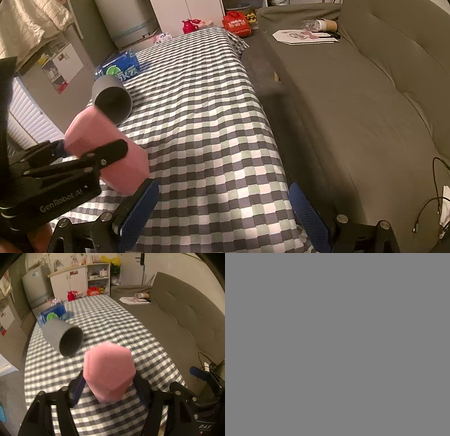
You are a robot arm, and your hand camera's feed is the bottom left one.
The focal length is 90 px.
The z-distance from the camera to the pink cup located at [108, 372] is 8.1 cm.
Of the spot at pixel [116, 359] and the blue pack located at [52, 315], the shallower in depth is the spot at pixel [116, 359].
The estimated distance from the pink cup located at [108, 372] to the spot at pixel [71, 393] is 4.1 cm.
